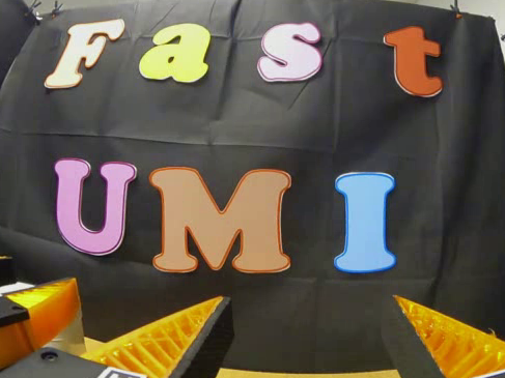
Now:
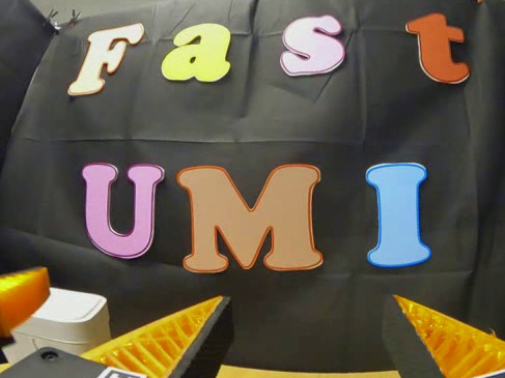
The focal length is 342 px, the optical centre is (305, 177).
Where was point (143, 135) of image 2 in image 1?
[117, 132]
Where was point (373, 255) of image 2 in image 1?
[340, 260]
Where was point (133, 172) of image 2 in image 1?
[106, 169]
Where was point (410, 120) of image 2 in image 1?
[381, 131]
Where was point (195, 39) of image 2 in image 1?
[174, 39]
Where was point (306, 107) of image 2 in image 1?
[280, 113]
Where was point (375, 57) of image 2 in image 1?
[352, 67]
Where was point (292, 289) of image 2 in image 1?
[260, 291]
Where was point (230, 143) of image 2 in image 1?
[204, 145]
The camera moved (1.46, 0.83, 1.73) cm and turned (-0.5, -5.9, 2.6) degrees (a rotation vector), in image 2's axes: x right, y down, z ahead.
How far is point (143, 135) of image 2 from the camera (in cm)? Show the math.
Same point in image 1: (117, 132)
Lens distortion: too large to triangulate
Depth by eye ≈ 87.1 cm
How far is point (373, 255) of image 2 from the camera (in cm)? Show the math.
Same point in image 1: (340, 260)
Lens distortion: too large to triangulate
Depth by eye ≈ 77.1 cm
